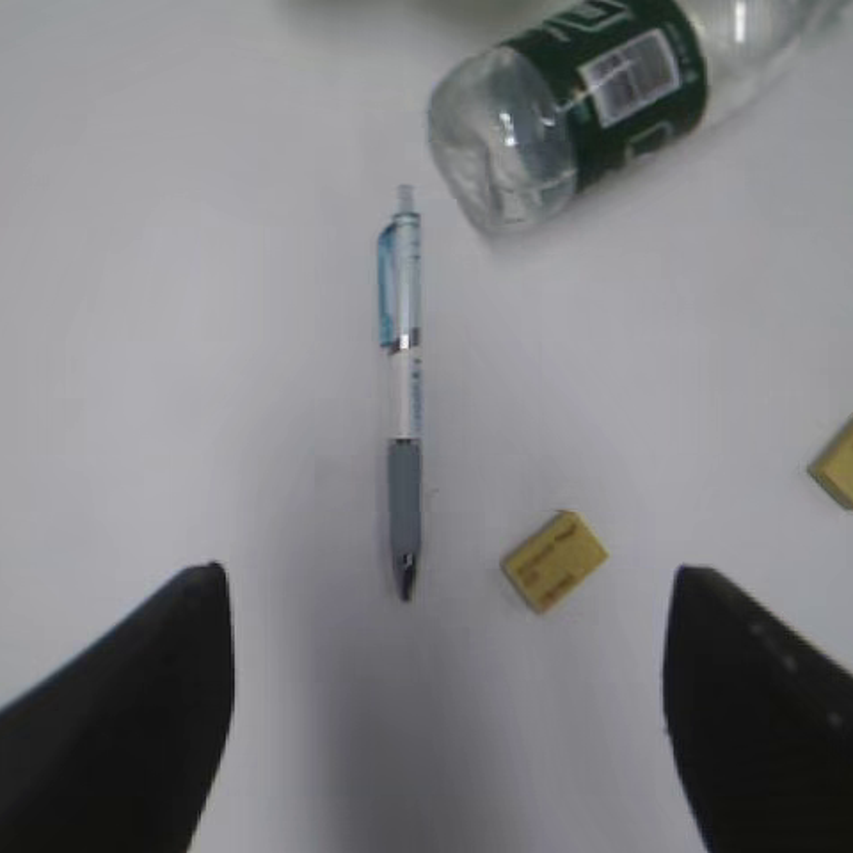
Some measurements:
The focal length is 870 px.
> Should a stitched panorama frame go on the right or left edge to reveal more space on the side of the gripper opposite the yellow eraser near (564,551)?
Left
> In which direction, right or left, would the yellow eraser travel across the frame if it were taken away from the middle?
Right
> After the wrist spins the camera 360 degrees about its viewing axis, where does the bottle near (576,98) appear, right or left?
Right
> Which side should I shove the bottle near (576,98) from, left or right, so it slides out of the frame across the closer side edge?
Left
